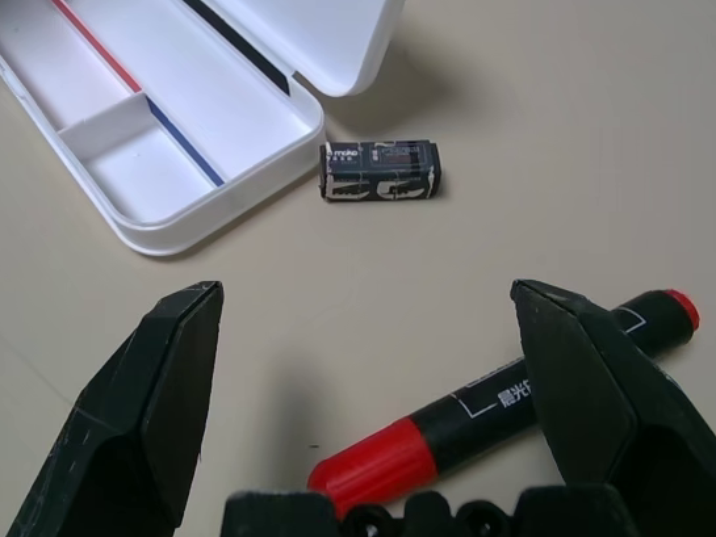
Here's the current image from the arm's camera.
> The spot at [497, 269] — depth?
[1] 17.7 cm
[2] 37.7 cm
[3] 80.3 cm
[1]
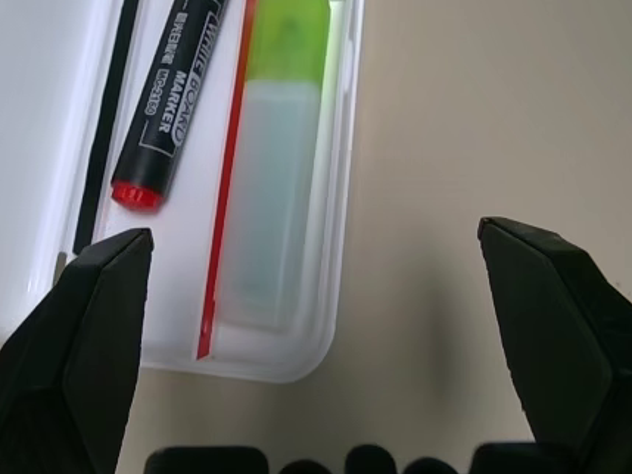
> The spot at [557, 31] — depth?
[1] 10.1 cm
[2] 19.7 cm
[2]
